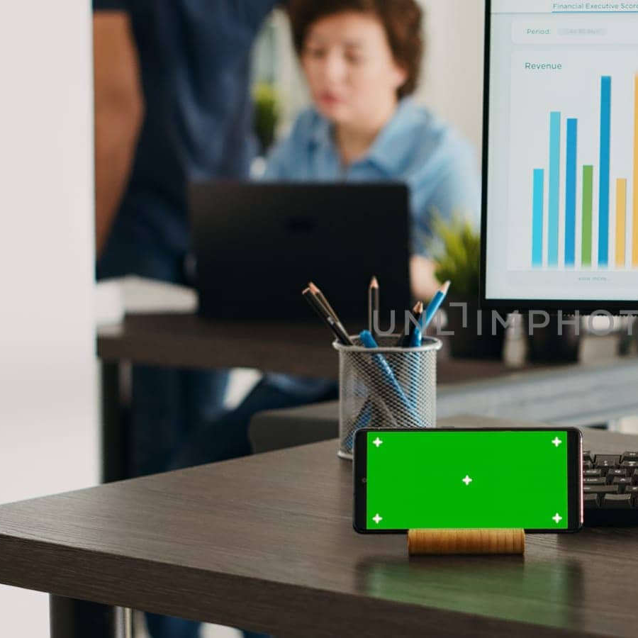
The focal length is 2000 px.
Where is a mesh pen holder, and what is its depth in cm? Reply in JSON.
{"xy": [385, 387], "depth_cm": 173.0}
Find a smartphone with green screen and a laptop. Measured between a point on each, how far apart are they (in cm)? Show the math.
Smartphone with green screen: pixel (466, 478), depth ≈ 144.1 cm
Laptop: pixel (299, 247), depth ≈ 299.3 cm
Offset in the image plane ≈ 37.5 cm
Depth offset = 299.3 - 144.1 = 155.2 cm
Total distance = sqrt(offset in the image plane^2 + depth offset^2) = sqrt(37.5^2 + 155.2^2) = 159.7 cm
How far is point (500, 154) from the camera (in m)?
1.634
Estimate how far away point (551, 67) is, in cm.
163.0
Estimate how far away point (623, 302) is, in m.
1.637
